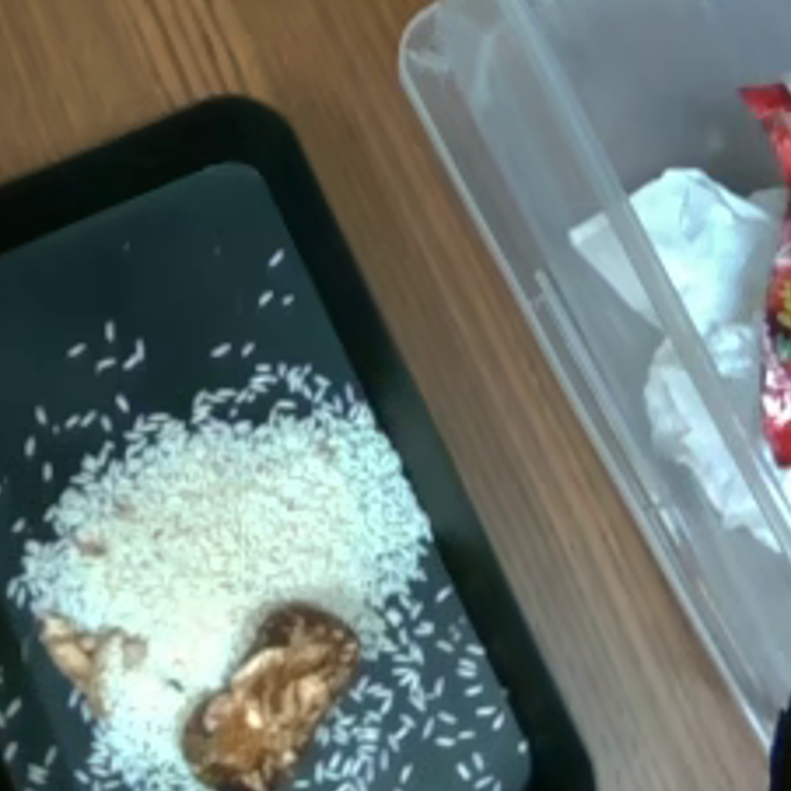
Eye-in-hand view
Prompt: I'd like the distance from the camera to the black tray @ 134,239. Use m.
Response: About 0.423 meters.

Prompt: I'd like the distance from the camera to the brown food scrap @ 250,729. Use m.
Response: About 0.380 meters.

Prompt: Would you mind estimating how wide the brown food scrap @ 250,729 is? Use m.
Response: About 0.033 meters.

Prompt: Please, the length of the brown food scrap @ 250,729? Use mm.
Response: About 69 millimeters.

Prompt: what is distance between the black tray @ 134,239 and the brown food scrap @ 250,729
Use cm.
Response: About 17.8 centimeters.

